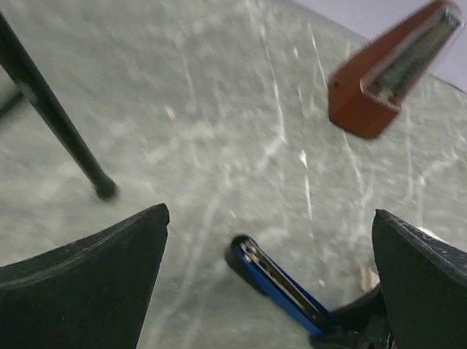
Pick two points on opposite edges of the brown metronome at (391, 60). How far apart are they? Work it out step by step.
Physical span: about 8.5 cm
Edge pixels: (372, 41), (415, 84)
Apparent span = sqrt((415 - 372)^2 + (84 - 41)^2) = 61 px
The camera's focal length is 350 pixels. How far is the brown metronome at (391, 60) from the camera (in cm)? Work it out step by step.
Depth = focal length * physical span / apparent span = 350 * 8.5 / 61 = 48.8 cm
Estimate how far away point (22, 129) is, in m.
0.315
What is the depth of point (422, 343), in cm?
9.3
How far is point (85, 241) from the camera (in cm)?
10.3
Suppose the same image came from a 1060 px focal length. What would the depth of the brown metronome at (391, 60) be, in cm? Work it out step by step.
Depth = focal length * physical span / apparent span = 1060 * 8.5 / 61 = 147.7 cm
